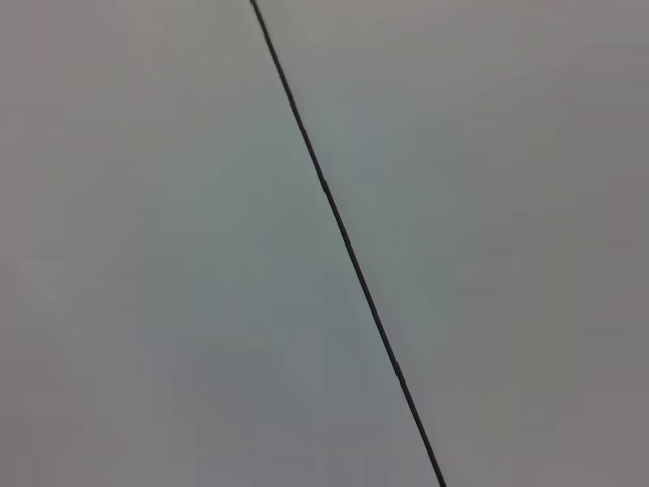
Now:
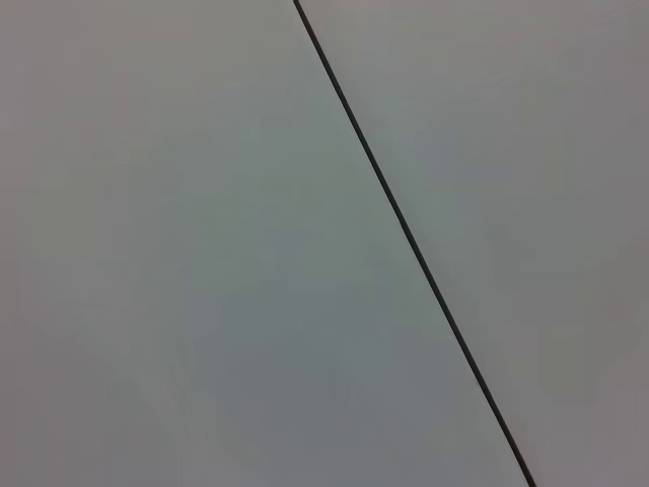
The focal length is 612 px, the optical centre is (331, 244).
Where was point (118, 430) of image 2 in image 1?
[63, 420]
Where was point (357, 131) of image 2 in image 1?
[311, 152]
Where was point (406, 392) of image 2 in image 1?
[339, 398]
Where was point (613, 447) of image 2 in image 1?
[521, 459]
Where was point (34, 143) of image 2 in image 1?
[1, 139]
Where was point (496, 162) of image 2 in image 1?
[436, 192]
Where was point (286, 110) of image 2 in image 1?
[246, 127]
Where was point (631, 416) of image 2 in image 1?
[539, 431]
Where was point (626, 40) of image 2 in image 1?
[560, 89]
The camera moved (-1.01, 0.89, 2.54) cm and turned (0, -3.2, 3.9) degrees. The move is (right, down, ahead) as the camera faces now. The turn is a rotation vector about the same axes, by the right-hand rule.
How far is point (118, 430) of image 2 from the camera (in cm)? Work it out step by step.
In image 1: (63, 420)
Lens distortion: small
Corrected for the turn = (63, 420) rotated by (0, 3.2, -3.9) degrees = (115, 432)
Shift in x = 115 − 118 = -3 px, too small to triangulate
Depth ≈ 35.1 cm
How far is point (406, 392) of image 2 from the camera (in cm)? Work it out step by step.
In image 1: (339, 398)
Lens distortion: small
Corrected for the turn = (339, 398) rotated by (0, 3.2, -3.9) degrees = (384, 396)
Shift in x = 384 − 406 = -22 px
Pixels from centre = 384 − 331 = 53 px
Depth = (focal length × move right − pixels from centre × move ahead) / shift = (612 × (-1.01) − 53 × 2.54) / (-22) = (-618.12 − 134.62) / (-22) = -752.74 / (-22) = 34.2 cm
